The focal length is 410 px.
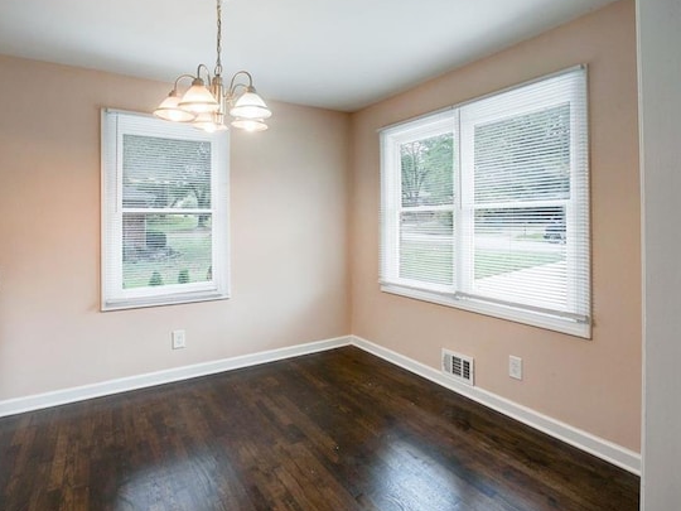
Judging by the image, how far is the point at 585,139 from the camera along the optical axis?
2367mm

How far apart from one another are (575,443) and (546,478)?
0.46 m

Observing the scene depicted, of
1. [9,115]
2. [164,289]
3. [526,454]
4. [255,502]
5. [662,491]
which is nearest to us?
[662,491]

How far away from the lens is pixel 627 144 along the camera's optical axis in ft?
7.23

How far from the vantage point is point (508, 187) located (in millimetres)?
2806

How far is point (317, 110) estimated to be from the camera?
421 cm

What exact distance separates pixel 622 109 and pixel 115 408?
3.81 m

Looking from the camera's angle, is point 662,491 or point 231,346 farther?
point 231,346

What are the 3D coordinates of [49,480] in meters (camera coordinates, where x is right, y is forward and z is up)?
(-1.54, 2.17, -1.19)

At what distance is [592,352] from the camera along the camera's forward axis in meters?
2.41

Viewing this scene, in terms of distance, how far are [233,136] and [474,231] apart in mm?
2286

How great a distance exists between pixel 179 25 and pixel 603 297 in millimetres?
2979

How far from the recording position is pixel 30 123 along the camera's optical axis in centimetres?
291

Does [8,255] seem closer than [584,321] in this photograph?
No

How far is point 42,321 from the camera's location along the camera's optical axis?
301 cm

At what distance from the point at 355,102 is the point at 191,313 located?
8.38ft

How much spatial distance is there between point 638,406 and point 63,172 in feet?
13.2

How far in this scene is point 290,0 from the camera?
218 cm

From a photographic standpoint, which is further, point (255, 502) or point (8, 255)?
point (8, 255)

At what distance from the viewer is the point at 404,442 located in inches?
100

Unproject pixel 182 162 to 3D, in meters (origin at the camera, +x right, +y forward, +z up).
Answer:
(-1.37, 3.51, 0.81)

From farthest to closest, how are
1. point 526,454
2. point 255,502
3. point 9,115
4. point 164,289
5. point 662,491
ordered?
point 164,289 → point 9,115 → point 526,454 → point 255,502 → point 662,491

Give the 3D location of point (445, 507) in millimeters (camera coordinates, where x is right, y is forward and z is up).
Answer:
(501, 1964, -1201)
